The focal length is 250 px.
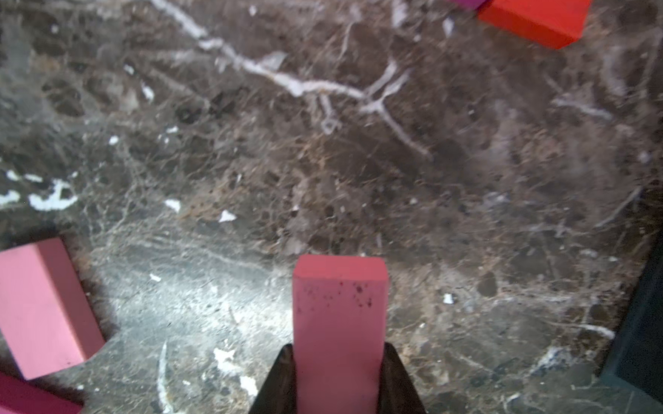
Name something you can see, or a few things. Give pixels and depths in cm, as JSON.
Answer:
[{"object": "pink block", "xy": [339, 303], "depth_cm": 7.6}]

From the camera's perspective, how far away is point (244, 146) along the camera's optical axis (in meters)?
0.142

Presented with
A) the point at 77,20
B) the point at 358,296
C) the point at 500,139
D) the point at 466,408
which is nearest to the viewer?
the point at 358,296

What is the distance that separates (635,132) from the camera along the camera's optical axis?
0.576 feet

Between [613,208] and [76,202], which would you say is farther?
[613,208]

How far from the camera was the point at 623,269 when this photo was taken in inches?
7.41

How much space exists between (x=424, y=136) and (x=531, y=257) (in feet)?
0.369

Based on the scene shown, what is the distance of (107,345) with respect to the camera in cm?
14.4

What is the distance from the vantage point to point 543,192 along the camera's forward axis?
0.171 metres

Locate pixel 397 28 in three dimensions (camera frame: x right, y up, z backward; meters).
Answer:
(0.038, 0.094, -0.146)

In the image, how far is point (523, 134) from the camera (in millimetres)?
164

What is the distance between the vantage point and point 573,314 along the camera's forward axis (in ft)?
0.613

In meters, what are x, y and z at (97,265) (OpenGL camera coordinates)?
(-0.127, -0.030, -0.139)

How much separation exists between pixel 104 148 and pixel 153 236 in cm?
4.8

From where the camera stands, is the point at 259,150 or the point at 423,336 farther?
the point at 423,336

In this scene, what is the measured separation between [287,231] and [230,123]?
6.4 centimetres

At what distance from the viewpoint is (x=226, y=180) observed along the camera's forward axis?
14.3 cm

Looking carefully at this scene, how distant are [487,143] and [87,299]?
0.817 feet
